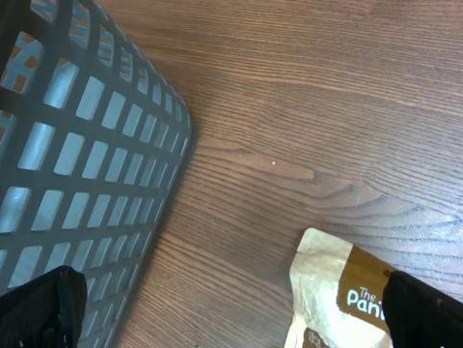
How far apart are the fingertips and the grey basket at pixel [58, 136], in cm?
13.7
